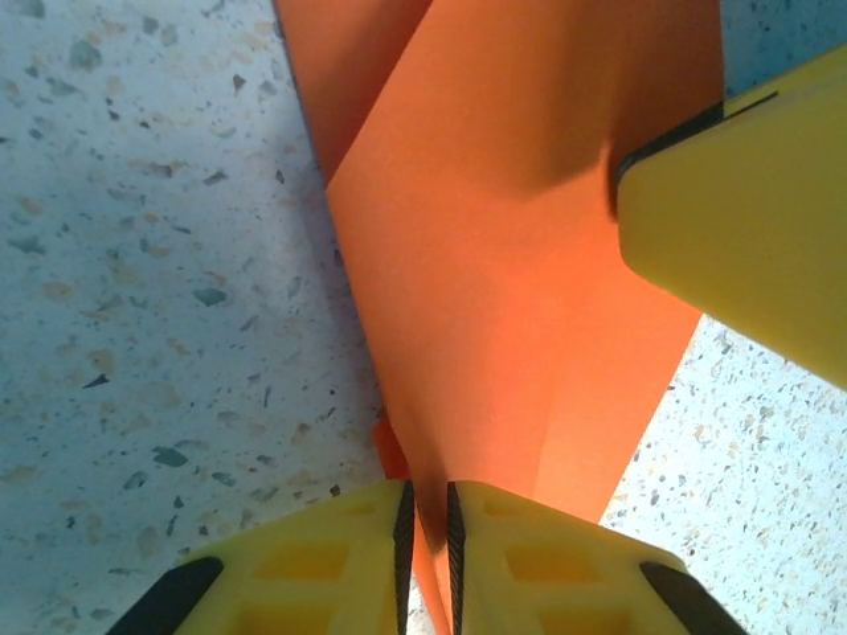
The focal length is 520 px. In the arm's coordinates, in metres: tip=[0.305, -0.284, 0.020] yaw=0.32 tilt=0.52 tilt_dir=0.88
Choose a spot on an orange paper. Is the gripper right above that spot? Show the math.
Orange paper: pixel (527, 356)
Spot straight below the gripper: (421, 495)
Gap right in the picture: about 0.024 m
Gap up in the picture: about 0.024 m
Picture right, in the arm's axes = (cos(yaw), sin(yaw)) = (cos(0.32), sin(0.32)) = (0.949, 0.315)
Picture up, in the arm's axes = (-sin(yaw), cos(yaw)) = (-0.315, 0.949)
Move = gap right * picture right + gap up * picture up = 0.024 * (0.949, 0.315) + 0.024 * (-0.315, 0.949) = (0.015, 0.030) m
Target = tip + move = (0.305, -0.284) + (0.015, 0.030) = (0.320, -0.254) m
Distance to move = sqrt(0.015^2 + 0.030^2) = 0.034 m
Lined up (within 0.02 m)? 0.034 >= 0.02, so no
